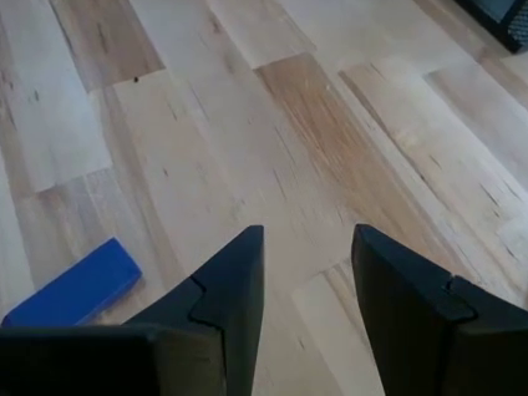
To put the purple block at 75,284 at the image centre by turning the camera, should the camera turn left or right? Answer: left
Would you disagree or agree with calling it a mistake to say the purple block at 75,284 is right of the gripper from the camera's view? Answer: agree
